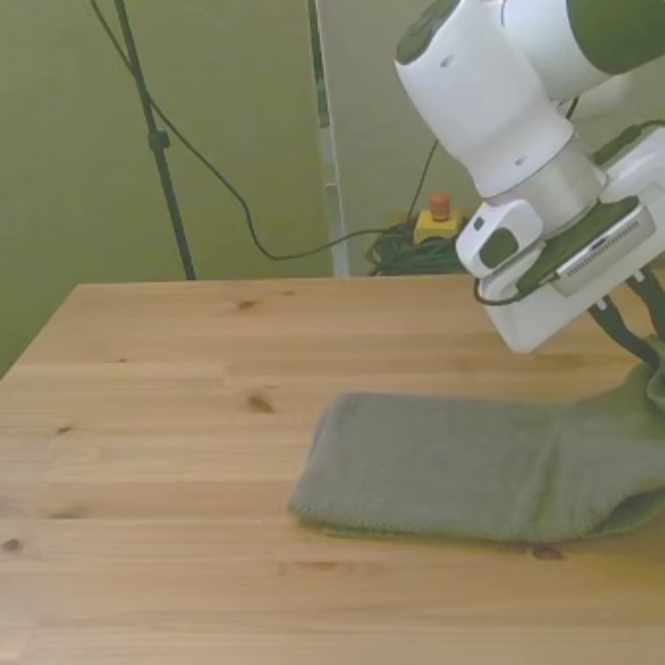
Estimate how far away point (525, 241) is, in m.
0.591
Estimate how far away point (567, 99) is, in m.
0.619
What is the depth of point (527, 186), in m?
0.570
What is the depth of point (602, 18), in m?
0.538
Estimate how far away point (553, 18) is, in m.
0.563
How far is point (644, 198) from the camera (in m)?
0.610
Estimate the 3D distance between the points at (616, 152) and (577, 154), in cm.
4.9
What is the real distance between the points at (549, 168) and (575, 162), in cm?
2.2
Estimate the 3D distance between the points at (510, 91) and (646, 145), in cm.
13.1
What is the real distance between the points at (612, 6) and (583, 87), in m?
0.076
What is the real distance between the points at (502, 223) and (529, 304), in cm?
7.7
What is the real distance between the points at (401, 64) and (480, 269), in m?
0.161
